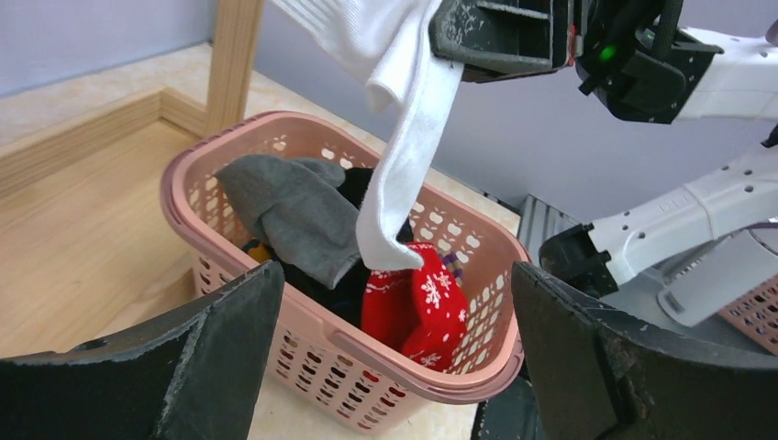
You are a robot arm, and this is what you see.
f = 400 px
<question>Relative to the grey sock at (293, 211), does the gripper go toward or away from it when sliding slightly right in the camera's view?</question>
<answer>Away from.</answer>
<question>Suppose the white sock at (371, 32) and the grey sock at (293, 211) were aligned directly in front of the lens, one behind the other. Which would hide the other, the white sock at (371, 32) or the grey sock at (293, 211)?</question>
<answer>The white sock.</answer>
